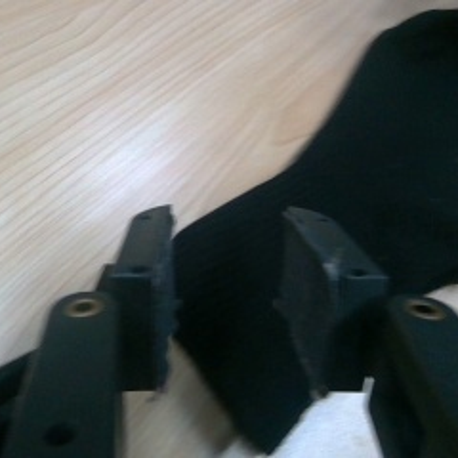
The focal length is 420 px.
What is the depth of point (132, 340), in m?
0.078
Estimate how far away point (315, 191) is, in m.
0.188
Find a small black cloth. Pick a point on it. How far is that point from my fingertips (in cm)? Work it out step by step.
Where the fingertips would meet: pixel (226, 256), depth ≈ 11.4 cm
Small black cloth: pixel (380, 174), depth ≈ 19.9 cm
Forward = object depth - fingertip depth = 19.9 - 11.4 = 8.5 cm
Right of the fingertips ≈ 8.2 cm
Down from the fingertips ≈ -3.4 cm
Total distance = √(forward² + right² + down²) = √(8.5² + 8.2² + (-3.4)²) = 12.3 cm
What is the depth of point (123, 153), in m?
0.185
